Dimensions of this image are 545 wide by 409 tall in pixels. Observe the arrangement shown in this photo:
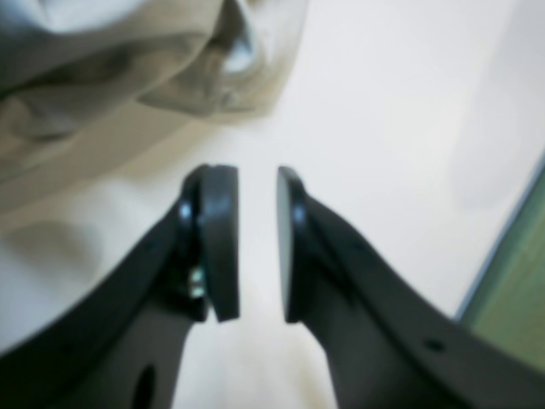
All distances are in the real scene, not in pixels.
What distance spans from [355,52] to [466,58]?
0.086m

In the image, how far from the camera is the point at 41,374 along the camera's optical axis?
49mm

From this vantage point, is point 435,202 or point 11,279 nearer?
point 11,279

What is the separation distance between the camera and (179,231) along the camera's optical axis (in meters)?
0.087

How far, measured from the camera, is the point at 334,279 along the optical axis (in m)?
0.080

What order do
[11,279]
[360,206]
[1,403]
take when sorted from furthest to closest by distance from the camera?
1. [360,206]
2. [11,279]
3. [1,403]

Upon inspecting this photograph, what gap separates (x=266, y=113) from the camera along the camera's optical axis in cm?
21.6

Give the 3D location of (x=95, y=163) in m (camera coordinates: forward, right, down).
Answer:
(0.188, -0.092, -0.021)

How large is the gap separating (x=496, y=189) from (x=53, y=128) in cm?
30.1

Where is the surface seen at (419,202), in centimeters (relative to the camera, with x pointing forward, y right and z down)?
(26.8, 10.4, -0.1)

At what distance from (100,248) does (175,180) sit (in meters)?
0.055

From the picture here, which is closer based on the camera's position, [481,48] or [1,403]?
[1,403]

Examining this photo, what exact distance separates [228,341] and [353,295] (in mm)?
183

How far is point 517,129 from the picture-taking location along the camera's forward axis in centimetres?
28.7

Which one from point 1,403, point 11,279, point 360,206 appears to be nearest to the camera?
point 1,403

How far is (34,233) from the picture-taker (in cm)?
18.4

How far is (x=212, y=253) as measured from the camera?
90mm

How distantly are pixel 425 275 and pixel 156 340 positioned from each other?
25.2 centimetres

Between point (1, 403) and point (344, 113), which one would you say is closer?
point (1, 403)

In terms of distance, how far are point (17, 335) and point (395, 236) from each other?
241 mm

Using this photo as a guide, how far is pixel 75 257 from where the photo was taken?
0.632ft

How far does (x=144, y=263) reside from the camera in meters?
0.077

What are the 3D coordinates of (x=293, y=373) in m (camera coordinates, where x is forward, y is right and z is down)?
(0.258, 0.015, 0.120)
